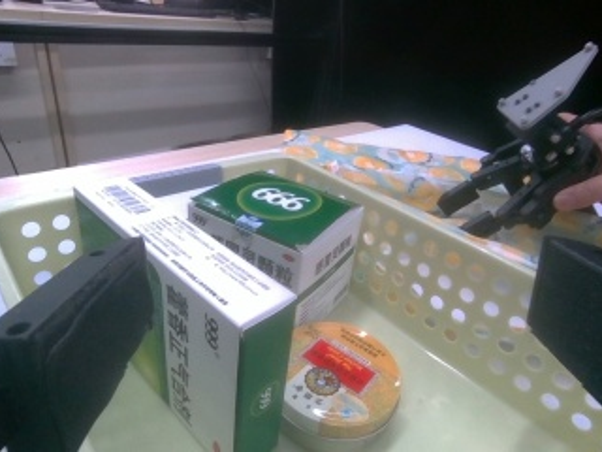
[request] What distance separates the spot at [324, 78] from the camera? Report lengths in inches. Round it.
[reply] 60in
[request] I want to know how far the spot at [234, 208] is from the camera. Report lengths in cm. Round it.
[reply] 25cm
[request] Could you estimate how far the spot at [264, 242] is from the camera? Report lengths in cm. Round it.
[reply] 23cm
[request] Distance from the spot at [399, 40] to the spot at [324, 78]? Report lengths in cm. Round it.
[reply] 40cm
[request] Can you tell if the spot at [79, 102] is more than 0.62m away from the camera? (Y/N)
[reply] Y
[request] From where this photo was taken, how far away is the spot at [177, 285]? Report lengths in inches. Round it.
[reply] 6in
